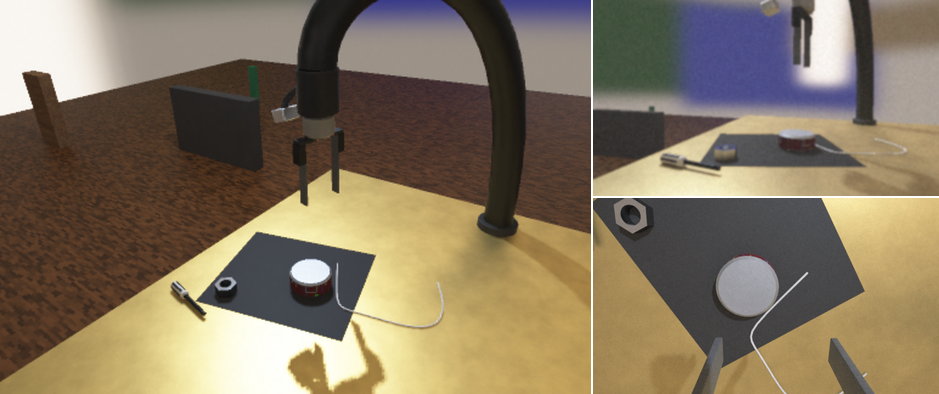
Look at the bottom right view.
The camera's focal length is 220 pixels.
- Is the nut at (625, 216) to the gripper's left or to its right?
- Left.
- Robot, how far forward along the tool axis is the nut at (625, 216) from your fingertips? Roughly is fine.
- 18 cm.
